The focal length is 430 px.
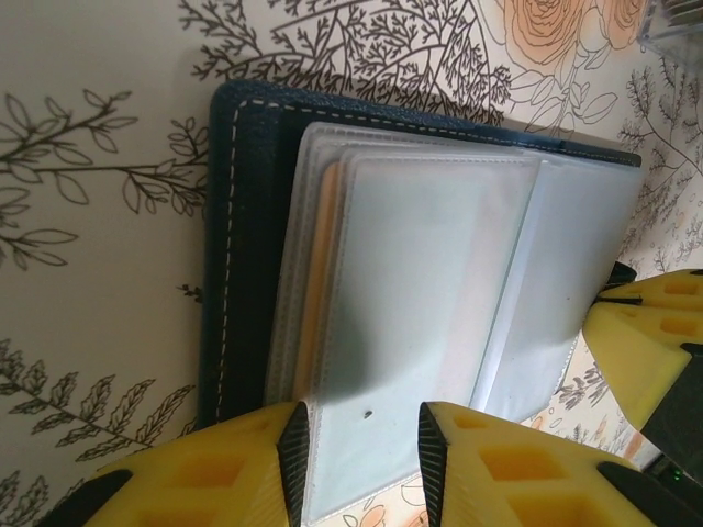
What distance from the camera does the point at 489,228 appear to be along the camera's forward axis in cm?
10.4

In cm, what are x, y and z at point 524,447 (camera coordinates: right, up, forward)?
(2.8, -3.0, 7.0)

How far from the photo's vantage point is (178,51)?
0.209 ft

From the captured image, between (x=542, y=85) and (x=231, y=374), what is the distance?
0.11m

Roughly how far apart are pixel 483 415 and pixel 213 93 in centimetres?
7.5

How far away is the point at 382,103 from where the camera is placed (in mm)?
88

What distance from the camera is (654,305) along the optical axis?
14.9 cm

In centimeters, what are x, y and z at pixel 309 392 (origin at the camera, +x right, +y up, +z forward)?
(-1.0, -2.7, 9.0)

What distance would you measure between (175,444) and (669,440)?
0.477 feet

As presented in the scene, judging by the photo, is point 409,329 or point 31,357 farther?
point 409,329

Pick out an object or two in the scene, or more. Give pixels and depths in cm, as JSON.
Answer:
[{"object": "box", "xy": [676, 22], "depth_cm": 14.4}]

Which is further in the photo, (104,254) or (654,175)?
(654,175)

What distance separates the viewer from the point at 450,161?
0.09 m

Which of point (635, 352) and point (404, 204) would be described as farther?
point (635, 352)

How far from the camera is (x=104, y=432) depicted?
0.252 ft

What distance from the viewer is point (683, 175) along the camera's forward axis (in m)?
0.20

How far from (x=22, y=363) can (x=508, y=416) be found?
0.472 feet

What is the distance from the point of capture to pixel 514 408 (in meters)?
0.15
